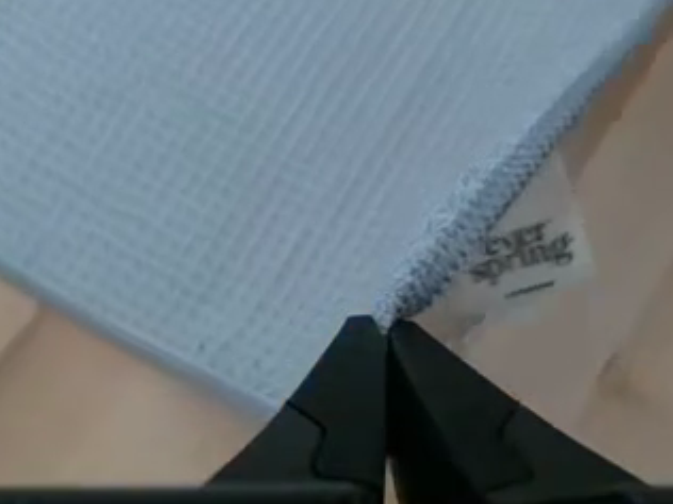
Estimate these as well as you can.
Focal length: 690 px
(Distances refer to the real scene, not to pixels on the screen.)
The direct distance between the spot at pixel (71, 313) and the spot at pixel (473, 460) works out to 226 millimeters.
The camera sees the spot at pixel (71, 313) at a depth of 260 millimeters.
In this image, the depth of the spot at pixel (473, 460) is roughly 65 millimeters.
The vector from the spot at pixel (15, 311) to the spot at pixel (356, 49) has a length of 171 millimeters.
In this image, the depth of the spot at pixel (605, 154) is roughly 283 millimeters.
